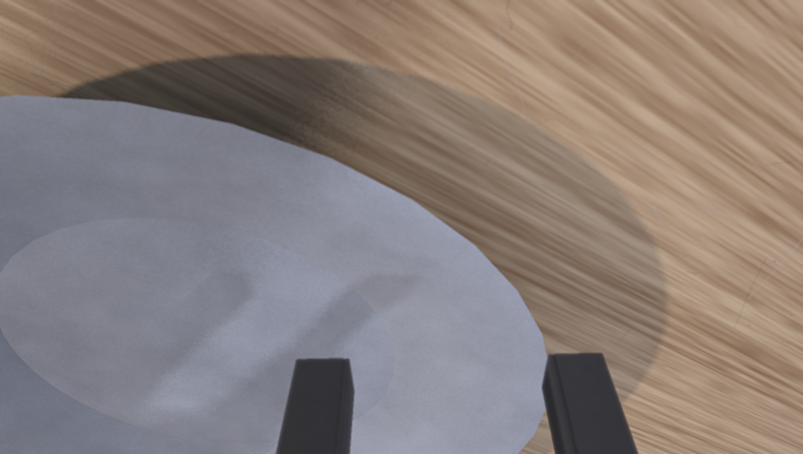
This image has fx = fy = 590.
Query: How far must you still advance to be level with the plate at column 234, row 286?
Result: 2.8 in
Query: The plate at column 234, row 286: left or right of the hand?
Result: left
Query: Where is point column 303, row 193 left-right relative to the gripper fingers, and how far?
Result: 1.3 in left
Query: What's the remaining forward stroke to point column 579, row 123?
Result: 2.7 in
